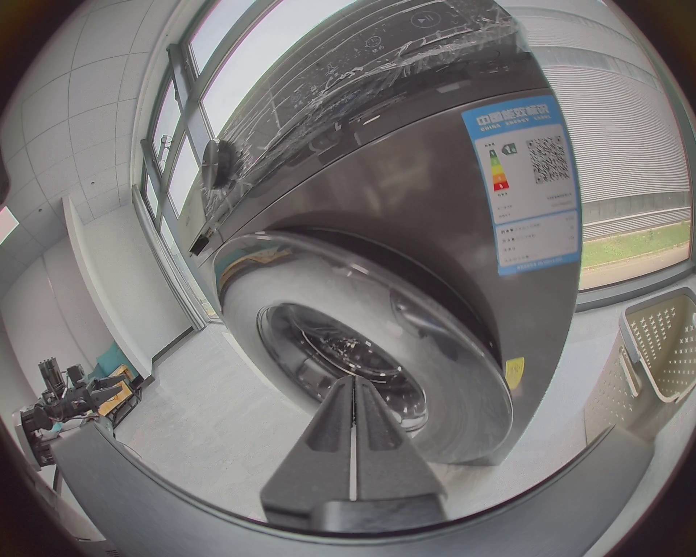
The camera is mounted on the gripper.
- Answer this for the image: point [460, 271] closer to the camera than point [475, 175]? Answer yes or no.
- no
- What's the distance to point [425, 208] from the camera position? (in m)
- 0.122m
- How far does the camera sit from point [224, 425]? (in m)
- 0.740m
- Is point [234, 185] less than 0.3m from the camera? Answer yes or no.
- yes
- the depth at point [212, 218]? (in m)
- 0.230m
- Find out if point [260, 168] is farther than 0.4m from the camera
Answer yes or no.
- no
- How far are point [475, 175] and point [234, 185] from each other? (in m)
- 0.228m
